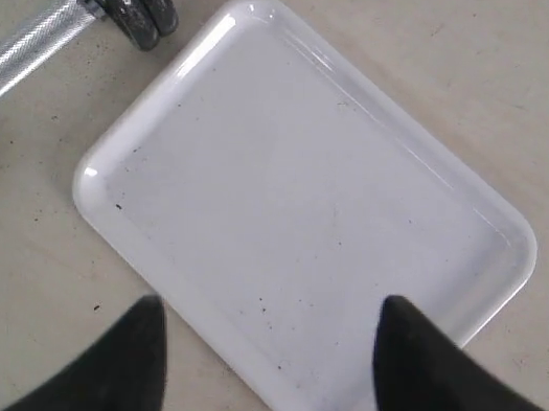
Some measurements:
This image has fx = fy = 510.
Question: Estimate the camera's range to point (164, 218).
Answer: 34.8 centimeters

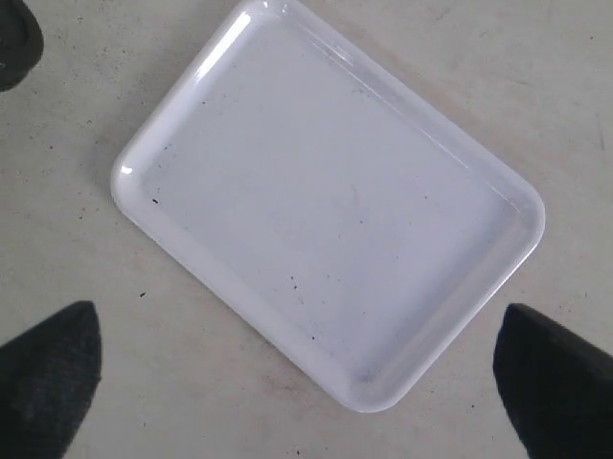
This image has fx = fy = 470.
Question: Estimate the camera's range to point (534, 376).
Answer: 10.2 centimeters

